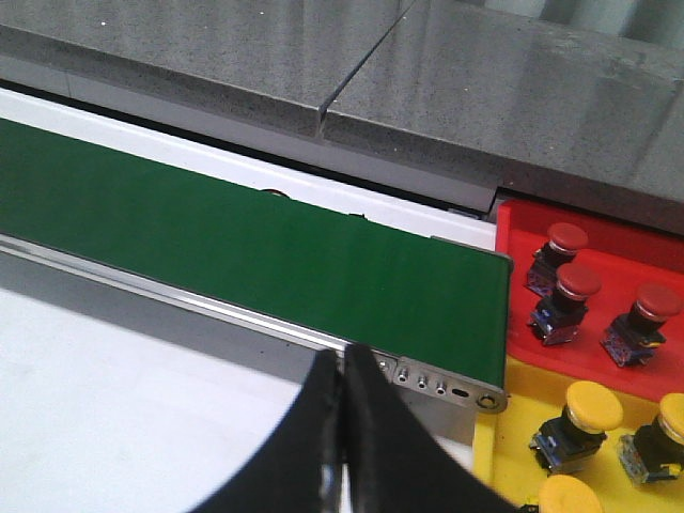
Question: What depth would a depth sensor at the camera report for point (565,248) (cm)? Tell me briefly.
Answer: Depth: 50.7 centimetres.

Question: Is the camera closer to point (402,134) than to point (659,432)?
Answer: nope

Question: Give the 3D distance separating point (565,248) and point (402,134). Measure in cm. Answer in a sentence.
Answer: They're about 22.1 centimetres apart.

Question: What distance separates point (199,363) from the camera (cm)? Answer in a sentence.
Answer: The depth is 44.3 centimetres.

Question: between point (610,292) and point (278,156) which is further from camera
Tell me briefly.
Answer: Point (278,156), I'd say.

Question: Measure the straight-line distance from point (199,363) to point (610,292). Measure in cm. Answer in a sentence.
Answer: The distance is about 43.3 centimetres.

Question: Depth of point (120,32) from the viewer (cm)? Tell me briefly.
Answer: 71.9 centimetres, roughly.

